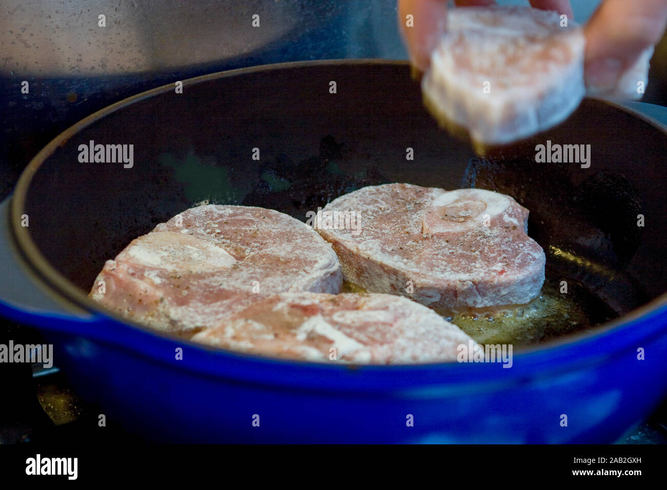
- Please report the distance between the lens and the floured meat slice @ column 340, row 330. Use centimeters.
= 34.4
